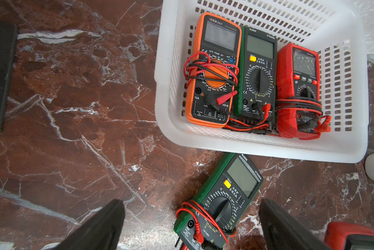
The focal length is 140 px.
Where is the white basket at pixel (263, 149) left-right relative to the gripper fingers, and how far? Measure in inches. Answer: Right 3.6 in.
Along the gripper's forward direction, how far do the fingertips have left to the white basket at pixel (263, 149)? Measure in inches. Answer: 3.4 in.
